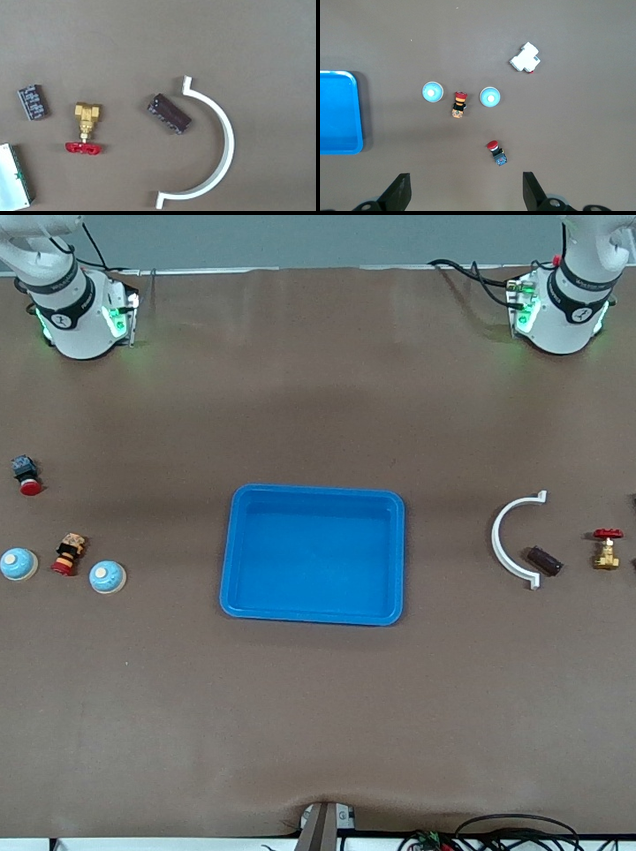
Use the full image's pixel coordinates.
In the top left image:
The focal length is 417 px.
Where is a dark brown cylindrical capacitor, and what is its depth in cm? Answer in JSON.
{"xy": [169, 112], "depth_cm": 59.1}
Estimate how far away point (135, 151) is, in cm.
62.9
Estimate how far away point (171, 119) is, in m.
0.592
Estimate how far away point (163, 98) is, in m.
0.592
